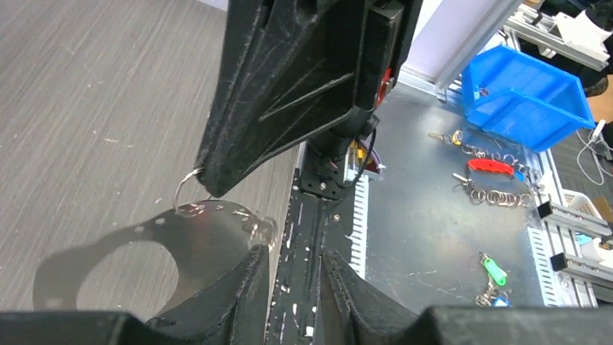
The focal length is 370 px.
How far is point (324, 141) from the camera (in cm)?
58.8
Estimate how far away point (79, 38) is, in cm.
58.3
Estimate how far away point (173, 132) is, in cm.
55.4
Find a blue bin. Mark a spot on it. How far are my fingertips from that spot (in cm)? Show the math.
Where the fingertips would meet: pixel (292, 251), depth ~ 14.9 cm
Blue bin: pixel (526, 102), depth ~ 72.6 cm
Ahead = object depth - fingertip depth = 72.6 - 14.9 = 57.7 cm
Right of the fingertips ~ 45.5 cm
Down from the fingertips ~ -22.5 cm
Straight-line distance = sqrt(ahead**2 + right**2 + down**2) = sqrt(57.7**2 + 45.5**2 + (-22.5)**2) = 76.8 cm
